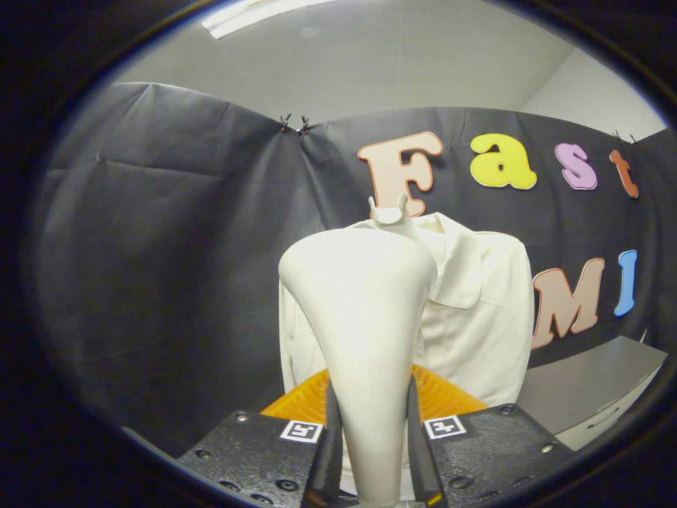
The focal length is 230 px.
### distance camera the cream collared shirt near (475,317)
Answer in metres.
approximately 0.241 m

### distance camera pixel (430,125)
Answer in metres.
approximately 0.623 m

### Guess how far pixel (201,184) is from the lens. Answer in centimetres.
approximately 45.7 cm

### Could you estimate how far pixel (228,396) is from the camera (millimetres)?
approximately 371 mm

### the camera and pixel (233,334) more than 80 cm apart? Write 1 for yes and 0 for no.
0

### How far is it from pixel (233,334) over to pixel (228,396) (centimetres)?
approximately 17.8 cm

